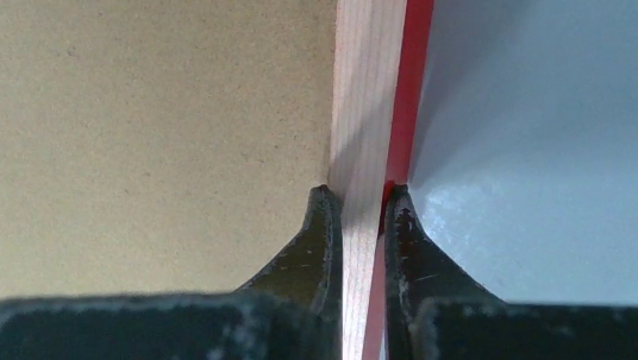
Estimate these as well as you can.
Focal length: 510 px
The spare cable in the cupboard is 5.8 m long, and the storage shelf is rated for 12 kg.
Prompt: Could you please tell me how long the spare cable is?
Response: 5.8 m

Prompt: what is the distance from camera to the backing board seen at [99, 69] minus the distance to the point at [379, 7]
Measure in centimetres. A rough figure will do.
Response: 8 centimetres

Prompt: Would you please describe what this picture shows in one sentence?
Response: Two dark gripper fingers are seen close up on either side of a pale, wood-like strip with a red edge, with a speckled tan surface on the left and a smooth blue-grey surface on the right.

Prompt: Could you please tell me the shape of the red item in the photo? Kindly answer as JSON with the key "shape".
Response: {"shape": "long, narrow strip"}

Prompt: Can you tell me whether the point at [136, 233] or the point at [338, 103] is closer to the camera?
Response: the point at [338, 103]

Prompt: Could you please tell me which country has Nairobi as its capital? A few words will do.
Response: Kenya

Prompt: Checking: how far is the point at [589, 2] from my camera right now? Measure in centimetres. A rough figure will do.
Response: 10 centimetres

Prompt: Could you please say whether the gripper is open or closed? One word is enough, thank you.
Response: Open

Prompt: How far back from the lens is the point at [152, 80]? Measure in centimetres. A rough figure will do.
Response: 17 centimetres

